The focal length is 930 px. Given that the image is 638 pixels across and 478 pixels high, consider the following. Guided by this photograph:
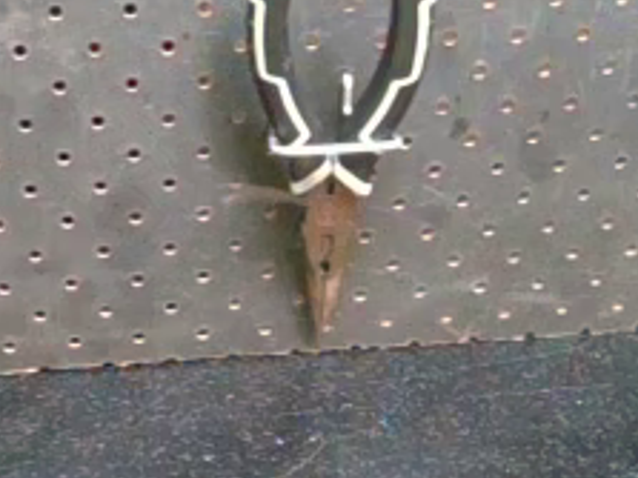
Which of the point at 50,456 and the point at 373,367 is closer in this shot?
the point at 50,456

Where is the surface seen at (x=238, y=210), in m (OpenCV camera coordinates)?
(-0.032, -0.011, 0.357)

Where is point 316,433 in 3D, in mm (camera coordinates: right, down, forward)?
(-2, 73, 349)

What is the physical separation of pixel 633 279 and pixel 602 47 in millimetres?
105

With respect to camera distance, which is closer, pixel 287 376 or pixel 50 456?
pixel 50 456

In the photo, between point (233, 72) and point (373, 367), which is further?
point (373, 367)

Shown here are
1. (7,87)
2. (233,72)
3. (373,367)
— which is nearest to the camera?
(7,87)

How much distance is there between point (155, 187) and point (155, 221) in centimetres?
1.4

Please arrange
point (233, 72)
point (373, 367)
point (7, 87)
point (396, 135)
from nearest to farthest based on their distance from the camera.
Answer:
point (7, 87), point (233, 72), point (396, 135), point (373, 367)

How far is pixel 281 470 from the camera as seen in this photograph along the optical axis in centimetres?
33.0

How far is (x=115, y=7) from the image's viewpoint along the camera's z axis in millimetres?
313

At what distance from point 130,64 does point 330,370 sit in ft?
0.485

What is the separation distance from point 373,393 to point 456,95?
0.119 metres

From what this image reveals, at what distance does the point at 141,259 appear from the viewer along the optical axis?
0.354 meters

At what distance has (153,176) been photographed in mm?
342

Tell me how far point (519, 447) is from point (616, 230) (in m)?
0.108

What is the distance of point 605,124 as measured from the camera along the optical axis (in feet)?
1.264

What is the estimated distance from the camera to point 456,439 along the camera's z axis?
355 millimetres

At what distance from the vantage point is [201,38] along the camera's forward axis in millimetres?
326

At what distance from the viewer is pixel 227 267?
1.200ft

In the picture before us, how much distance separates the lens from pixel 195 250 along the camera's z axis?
359 millimetres

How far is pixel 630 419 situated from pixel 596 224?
0.262 feet

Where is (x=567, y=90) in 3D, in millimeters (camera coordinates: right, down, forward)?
(92, -56, 375)
